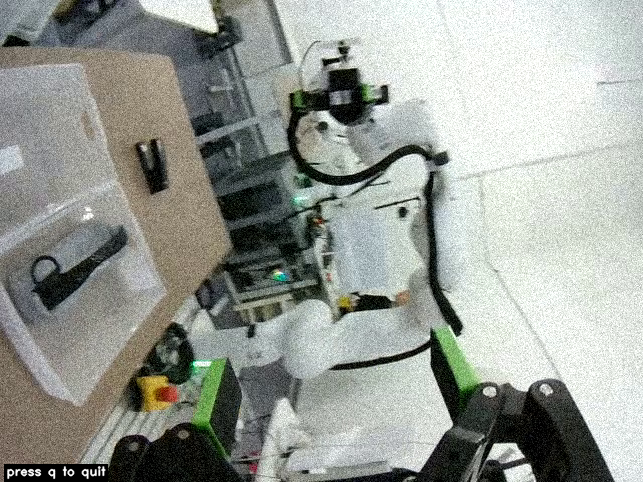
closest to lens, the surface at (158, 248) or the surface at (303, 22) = The surface at (158, 248)
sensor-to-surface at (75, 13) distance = 4.0 feet
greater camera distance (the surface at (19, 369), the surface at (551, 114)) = The surface at (551, 114)
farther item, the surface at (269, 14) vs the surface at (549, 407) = The surface at (269, 14)
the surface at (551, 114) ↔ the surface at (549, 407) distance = 13.1 feet
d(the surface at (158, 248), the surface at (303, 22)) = 10.2 feet
